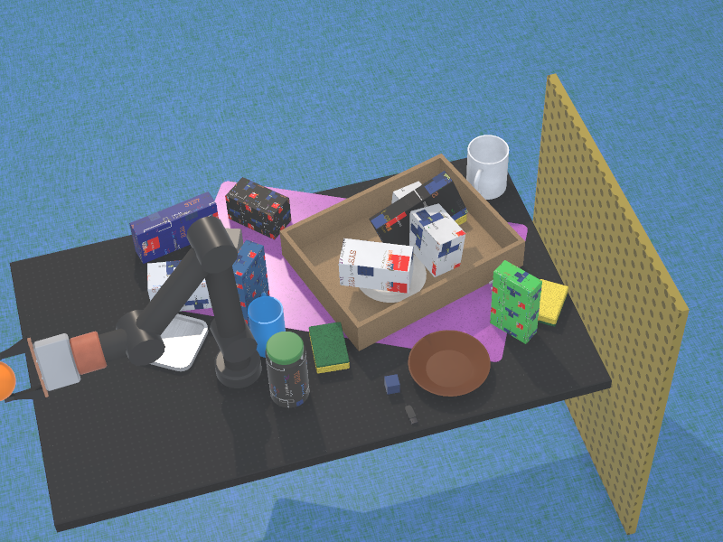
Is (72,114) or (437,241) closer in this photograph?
(437,241)

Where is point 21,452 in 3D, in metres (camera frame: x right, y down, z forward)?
(-0.821, 0.437, 3.421)

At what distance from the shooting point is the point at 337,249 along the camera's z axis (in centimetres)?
295.8

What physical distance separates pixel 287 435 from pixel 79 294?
56.4 cm

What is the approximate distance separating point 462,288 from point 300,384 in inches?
16.13

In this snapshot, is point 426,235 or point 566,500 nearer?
point 426,235

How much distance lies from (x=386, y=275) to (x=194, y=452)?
50.6 cm

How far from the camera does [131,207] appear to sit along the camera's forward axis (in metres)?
3.928

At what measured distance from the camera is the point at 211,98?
4203 mm

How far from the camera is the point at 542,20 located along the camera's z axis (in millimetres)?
4388

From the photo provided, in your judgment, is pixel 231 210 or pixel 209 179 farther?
pixel 209 179

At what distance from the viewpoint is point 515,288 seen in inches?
105.98

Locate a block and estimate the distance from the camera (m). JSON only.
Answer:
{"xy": [392, 384], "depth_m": 2.708}

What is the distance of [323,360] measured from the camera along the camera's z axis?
2747 millimetres

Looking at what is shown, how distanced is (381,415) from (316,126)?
1590 mm

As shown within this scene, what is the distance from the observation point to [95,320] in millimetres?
2861

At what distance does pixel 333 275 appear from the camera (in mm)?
2913

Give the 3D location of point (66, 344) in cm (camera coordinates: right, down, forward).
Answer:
(-51.6, 12.9, 248.2)
